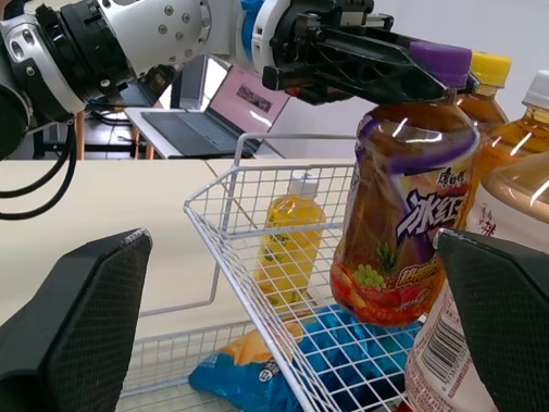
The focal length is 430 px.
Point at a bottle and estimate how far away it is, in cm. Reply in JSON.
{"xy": [410, 184], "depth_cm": 19.5}
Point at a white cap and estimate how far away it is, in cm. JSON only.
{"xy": [303, 184], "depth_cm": 40.6}
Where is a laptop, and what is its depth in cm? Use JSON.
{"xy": [251, 113], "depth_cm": 121.2}
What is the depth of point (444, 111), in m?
0.196
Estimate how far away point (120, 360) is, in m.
0.081
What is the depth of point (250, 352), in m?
0.300
